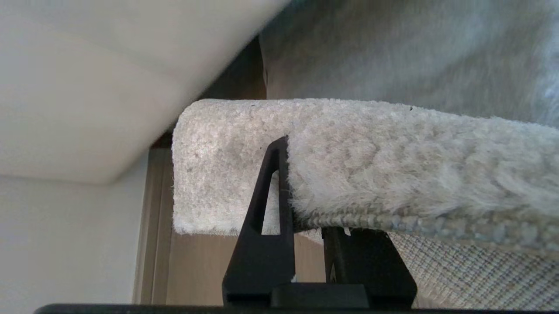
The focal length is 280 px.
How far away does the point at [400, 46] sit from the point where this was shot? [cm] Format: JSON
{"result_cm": 27}
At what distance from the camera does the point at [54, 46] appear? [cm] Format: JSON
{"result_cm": 22}
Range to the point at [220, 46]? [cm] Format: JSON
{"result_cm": 22}
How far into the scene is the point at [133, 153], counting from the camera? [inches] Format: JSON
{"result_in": 17}
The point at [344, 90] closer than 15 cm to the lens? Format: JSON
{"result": false}
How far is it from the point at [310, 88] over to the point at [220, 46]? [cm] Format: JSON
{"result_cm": 17}
